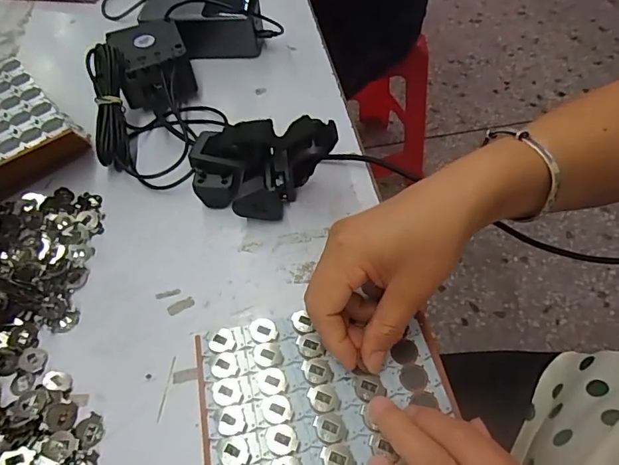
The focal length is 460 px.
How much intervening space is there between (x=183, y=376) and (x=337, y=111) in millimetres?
301

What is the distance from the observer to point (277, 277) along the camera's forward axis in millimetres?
354

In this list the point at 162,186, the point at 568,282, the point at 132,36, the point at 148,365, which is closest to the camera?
the point at 148,365

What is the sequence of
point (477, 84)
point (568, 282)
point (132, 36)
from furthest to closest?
point (477, 84) → point (568, 282) → point (132, 36)

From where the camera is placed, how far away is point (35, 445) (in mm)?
282

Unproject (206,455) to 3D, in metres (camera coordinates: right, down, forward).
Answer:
(-0.063, 0.135, 0.278)

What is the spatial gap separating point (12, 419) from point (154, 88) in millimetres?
310

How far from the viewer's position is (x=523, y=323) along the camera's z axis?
111.9 cm

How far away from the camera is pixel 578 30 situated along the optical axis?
5.991 ft

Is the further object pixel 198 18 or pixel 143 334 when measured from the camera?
pixel 198 18

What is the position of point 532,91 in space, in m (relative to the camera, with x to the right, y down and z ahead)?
(0.788, -0.499, 1.617)

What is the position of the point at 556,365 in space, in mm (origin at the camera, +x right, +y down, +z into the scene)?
(224, 120, 413)

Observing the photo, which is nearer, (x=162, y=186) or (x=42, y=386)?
(x=42, y=386)

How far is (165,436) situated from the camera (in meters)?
0.289

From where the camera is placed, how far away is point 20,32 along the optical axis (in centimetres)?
60.6

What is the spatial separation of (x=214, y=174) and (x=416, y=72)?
2.810ft

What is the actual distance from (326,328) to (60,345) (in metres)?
0.196

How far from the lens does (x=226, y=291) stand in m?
0.348

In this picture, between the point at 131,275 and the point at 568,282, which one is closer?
the point at 131,275

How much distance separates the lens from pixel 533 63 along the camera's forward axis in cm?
171.6

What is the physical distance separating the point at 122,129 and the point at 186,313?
196mm

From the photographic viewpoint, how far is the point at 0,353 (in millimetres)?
319

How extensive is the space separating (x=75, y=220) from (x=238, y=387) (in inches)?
8.20
